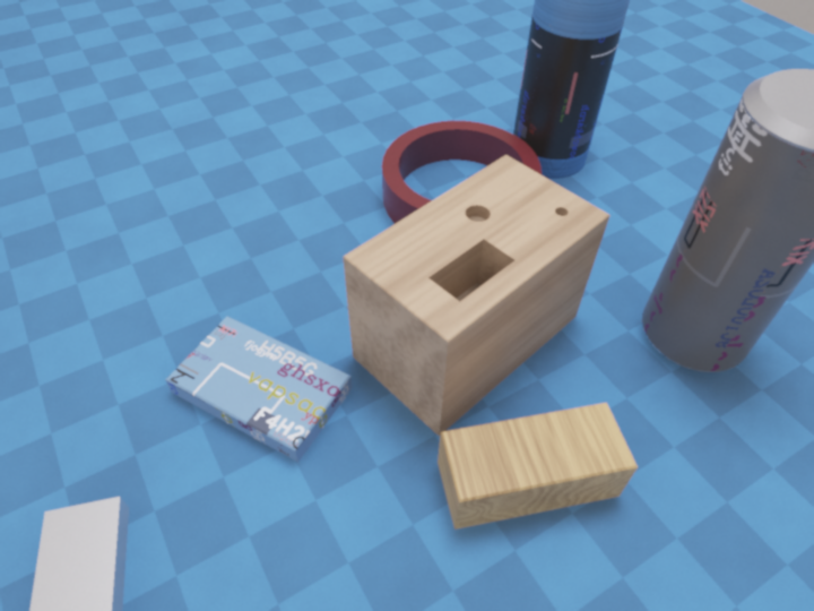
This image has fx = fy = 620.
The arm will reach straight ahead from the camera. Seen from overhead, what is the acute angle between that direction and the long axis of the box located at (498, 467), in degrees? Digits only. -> 78
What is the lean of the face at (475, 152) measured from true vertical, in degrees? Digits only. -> 0
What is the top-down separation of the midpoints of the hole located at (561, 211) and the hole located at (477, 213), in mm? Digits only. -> 37
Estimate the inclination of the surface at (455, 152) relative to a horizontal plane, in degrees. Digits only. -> 90
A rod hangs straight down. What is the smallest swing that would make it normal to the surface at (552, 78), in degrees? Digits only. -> 90
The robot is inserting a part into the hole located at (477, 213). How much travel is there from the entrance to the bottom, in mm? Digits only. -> 7
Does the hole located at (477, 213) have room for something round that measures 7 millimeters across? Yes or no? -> Yes
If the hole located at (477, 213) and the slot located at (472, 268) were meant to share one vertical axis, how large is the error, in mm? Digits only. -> 34
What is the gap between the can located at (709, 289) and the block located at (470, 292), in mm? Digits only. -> 33
